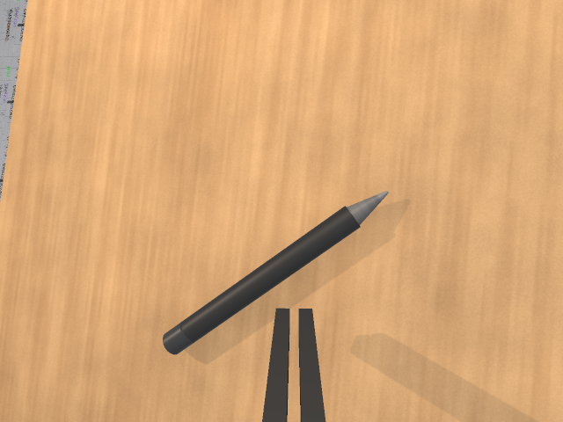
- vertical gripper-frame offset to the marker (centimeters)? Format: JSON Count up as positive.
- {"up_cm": 1.5}
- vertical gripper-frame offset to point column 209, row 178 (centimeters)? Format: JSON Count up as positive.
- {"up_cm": 5.9}
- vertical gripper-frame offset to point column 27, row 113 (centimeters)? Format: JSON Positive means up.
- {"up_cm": 9.6}
